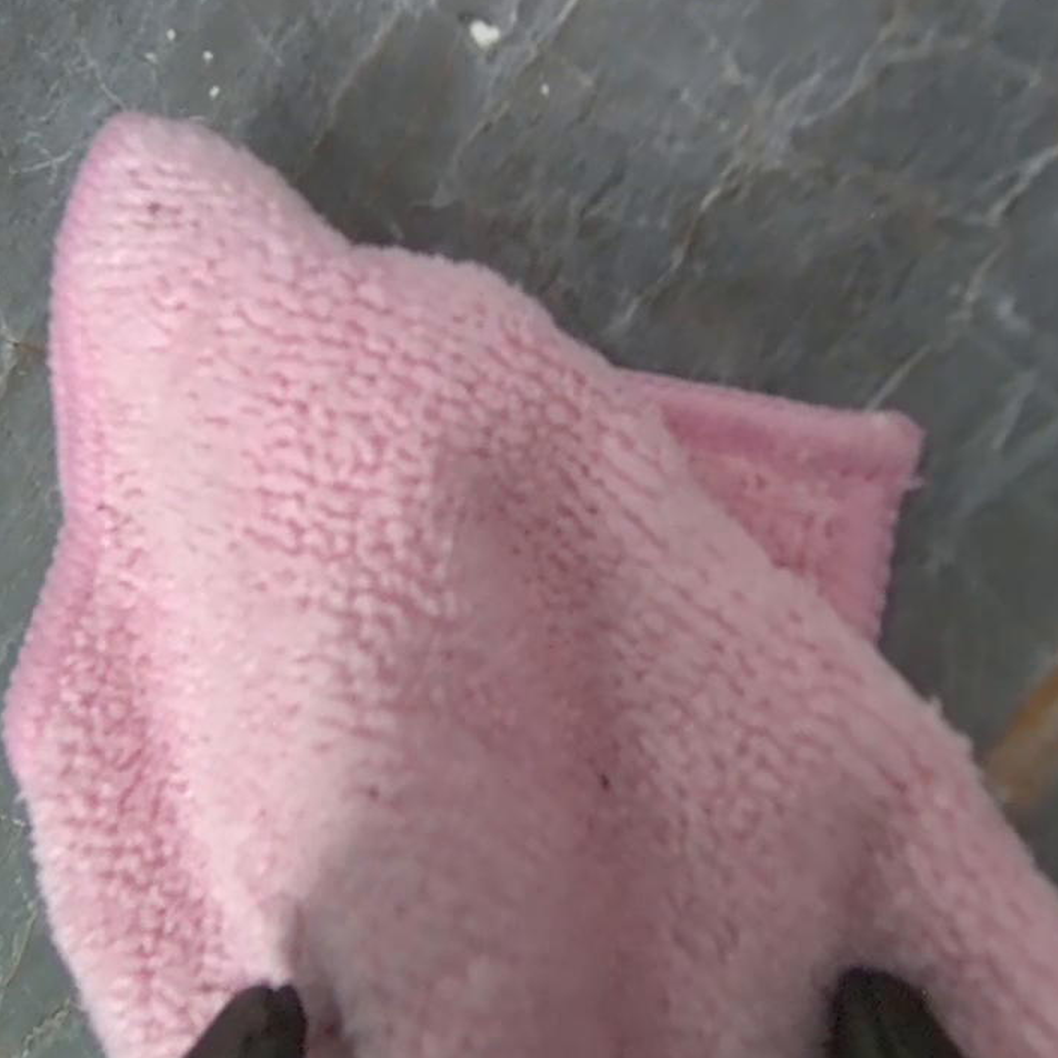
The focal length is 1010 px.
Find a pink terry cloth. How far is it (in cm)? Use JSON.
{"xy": [471, 739], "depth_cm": 9.4}
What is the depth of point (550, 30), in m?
0.119
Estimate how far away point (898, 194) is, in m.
0.098
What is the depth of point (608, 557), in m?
0.098
